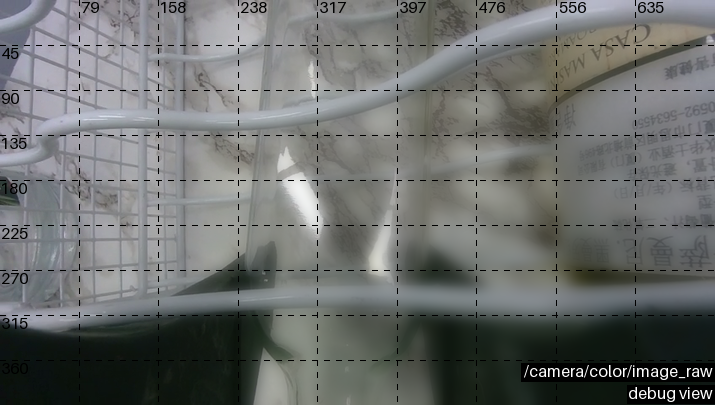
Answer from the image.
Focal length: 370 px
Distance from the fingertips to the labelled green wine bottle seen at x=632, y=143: 10 cm.
